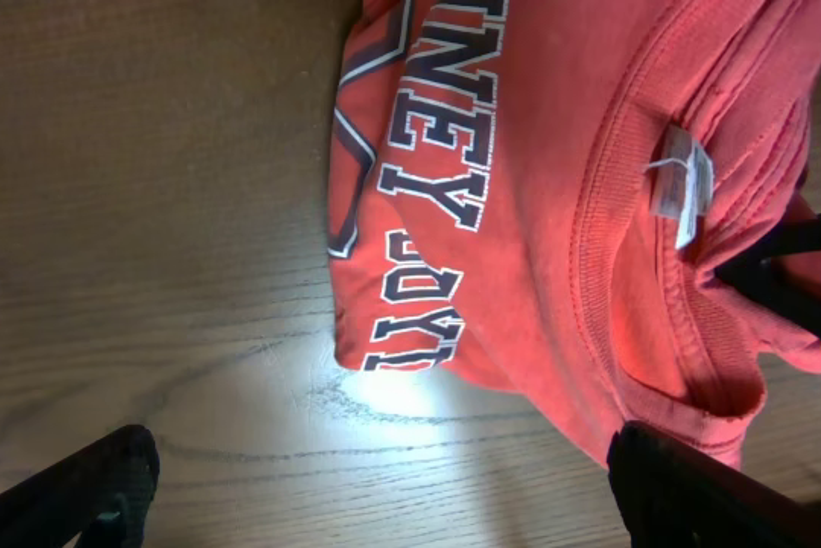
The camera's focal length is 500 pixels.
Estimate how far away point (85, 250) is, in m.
0.247
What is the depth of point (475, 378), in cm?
28.1
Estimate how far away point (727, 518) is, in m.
0.065
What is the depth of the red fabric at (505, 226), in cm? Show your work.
Real span: about 17.3 cm
Edge pixels: (330, 222), (764, 232)
Span in the image = sqrt((764 - 330)^2 + (232 - 222)^2) = 434 px
Depth = focal length * real span / span in the image = 500 * 17.3 / 434 = 19.9 cm
